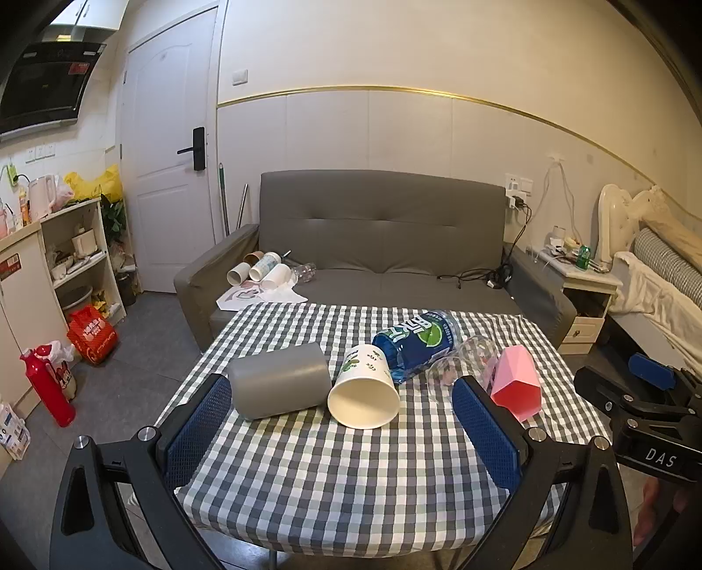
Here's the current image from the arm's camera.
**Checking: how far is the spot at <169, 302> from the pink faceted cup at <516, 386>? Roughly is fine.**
74 inches

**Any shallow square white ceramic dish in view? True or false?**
false

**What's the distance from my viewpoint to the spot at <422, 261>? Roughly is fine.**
46 inches

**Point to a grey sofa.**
<377, 246>

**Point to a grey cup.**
<281, 386>

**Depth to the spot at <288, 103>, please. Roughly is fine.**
41 inches

